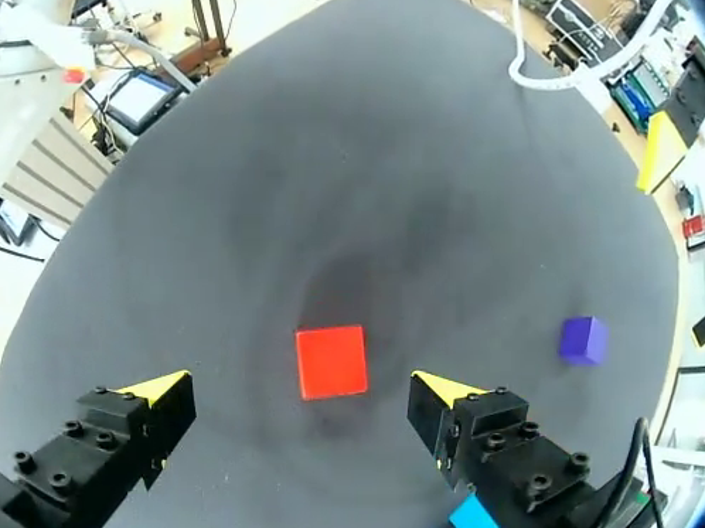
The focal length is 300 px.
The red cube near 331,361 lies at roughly 13 cm from the camera.
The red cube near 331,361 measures 3 cm across.
